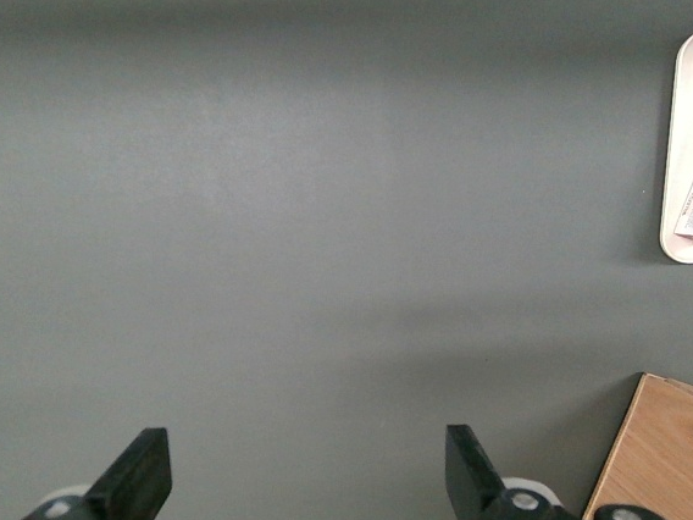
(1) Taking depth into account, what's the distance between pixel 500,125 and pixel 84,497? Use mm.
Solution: They're about 550 millimeters apart.
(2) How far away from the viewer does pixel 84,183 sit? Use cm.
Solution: About 55.3 centimeters from the camera.
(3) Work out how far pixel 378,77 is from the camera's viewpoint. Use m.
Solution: It's 0.543 meters away.
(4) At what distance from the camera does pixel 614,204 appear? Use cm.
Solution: Estimated at 56.7 centimeters.
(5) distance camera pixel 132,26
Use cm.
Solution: It's 53.0 centimeters away.
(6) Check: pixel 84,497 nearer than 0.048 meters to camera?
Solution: No
